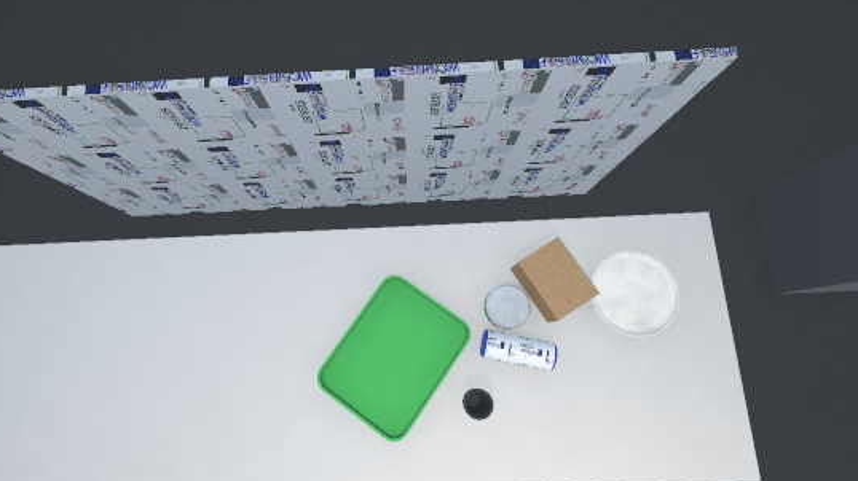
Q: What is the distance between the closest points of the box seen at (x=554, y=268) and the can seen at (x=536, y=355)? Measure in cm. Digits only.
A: 4
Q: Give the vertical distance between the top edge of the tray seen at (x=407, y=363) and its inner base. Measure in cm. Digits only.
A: 3
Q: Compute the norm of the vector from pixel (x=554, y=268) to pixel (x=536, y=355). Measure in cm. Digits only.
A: 16
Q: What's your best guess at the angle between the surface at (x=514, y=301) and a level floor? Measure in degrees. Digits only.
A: 0
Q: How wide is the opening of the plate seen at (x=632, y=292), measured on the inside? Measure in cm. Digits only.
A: 16
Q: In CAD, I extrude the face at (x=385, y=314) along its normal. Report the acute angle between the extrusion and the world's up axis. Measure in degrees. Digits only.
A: 0
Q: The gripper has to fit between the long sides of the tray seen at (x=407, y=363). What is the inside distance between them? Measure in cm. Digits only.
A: 19
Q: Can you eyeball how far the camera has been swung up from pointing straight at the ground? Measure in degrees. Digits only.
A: 12
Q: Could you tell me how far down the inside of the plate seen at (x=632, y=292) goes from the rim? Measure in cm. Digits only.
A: 1
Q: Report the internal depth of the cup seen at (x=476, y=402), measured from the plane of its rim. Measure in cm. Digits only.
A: 8
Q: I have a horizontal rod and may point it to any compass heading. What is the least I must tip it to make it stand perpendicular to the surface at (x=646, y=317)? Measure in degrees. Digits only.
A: 90
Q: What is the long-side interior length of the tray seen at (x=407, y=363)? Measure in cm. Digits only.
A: 25
